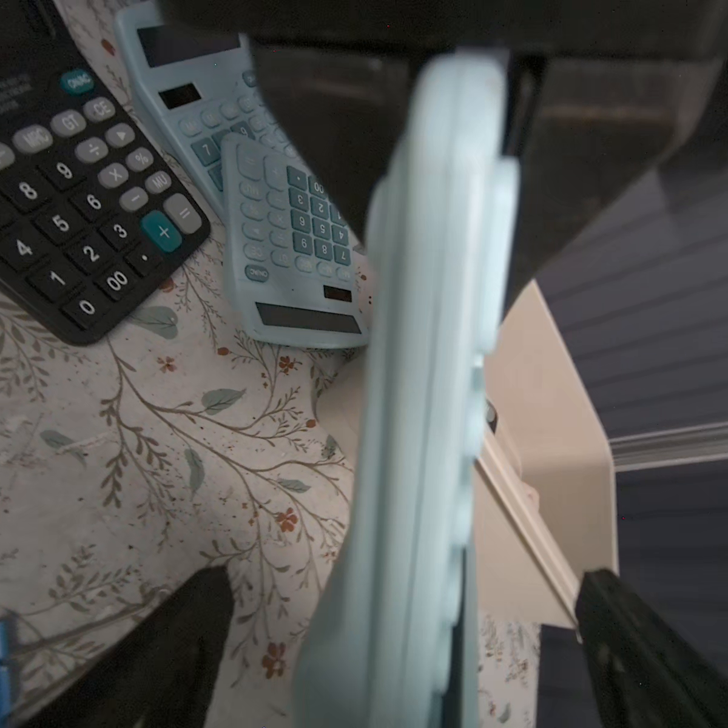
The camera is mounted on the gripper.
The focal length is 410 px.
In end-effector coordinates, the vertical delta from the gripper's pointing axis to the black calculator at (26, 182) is 7.1 cm up.
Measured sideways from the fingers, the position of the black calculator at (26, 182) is 18.3 cm left.
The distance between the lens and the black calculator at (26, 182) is 19.3 cm.
